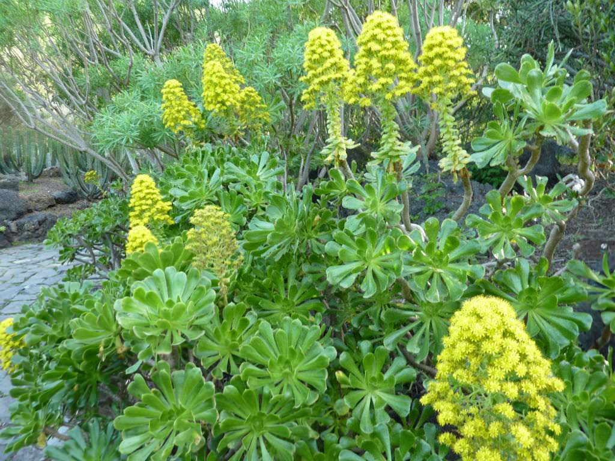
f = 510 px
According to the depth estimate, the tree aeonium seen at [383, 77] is 1.47 metres from the camera.
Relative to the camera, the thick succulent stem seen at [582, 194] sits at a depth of 1.49 metres.
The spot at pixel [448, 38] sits 1.44 metres from the camera.
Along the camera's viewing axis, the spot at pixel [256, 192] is 1.83 metres out.
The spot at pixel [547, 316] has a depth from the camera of 1.40 metres.
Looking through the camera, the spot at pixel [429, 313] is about 1.47 metres away.
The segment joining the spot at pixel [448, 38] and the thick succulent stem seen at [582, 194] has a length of 0.59 metres.
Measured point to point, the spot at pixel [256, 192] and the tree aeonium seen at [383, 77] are 0.62 metres apart.
